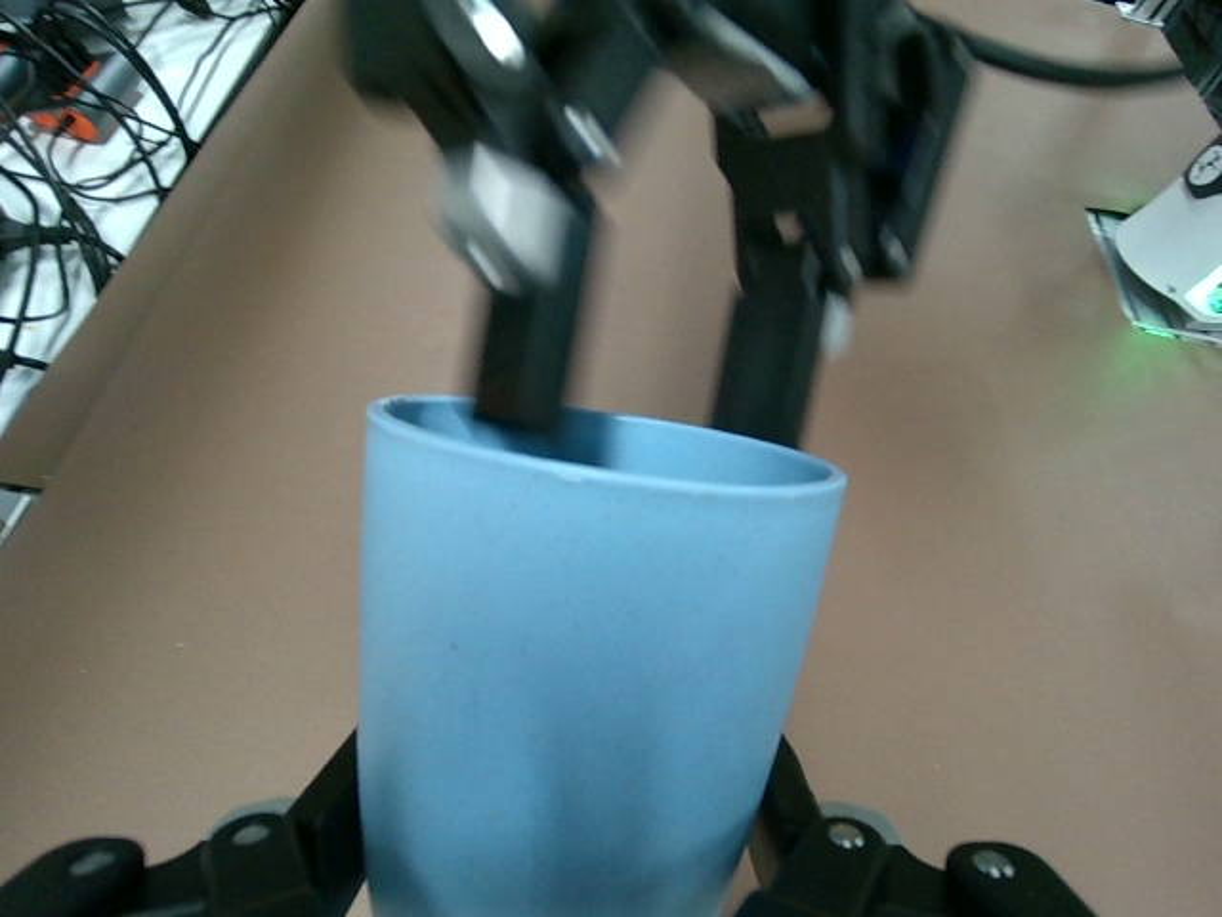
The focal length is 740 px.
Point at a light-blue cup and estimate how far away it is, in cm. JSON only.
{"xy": [587, 597], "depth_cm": 10.1}
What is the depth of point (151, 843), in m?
0.38
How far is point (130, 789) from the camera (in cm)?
39.1
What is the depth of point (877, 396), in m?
0.63
